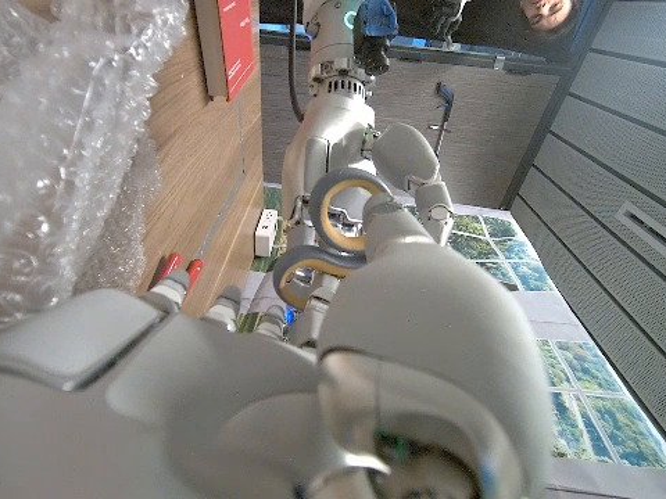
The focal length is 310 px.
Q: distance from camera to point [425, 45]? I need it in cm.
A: 178.4 cm.
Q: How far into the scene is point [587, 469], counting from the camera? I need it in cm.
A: 50.4 cm.
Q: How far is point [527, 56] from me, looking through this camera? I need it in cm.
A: 181.2 cm.
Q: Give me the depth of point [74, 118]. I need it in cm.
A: 10.0 cm.
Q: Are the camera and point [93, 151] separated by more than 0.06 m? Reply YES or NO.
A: YES.
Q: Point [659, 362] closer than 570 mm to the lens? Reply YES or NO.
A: NO.
